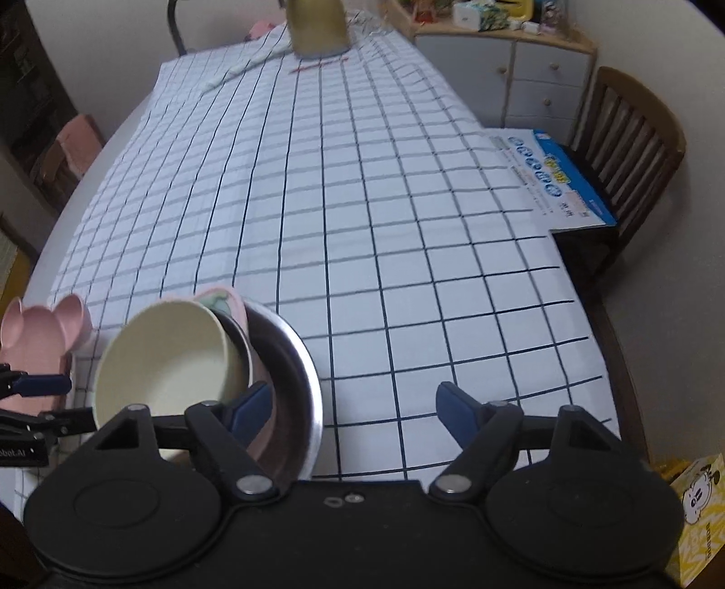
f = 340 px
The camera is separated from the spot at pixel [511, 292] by 0.282 metres.
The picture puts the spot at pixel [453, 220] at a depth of 0.330 metres.
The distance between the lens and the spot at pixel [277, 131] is 0.462 metres.
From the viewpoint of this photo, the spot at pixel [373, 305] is 0.294 metres away.
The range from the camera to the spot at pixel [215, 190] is 0.408 metres.
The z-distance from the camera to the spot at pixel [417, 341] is 0.272 metres.
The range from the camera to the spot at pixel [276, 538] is 0.043 metres.
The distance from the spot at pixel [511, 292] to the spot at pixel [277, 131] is 0.412 metres.
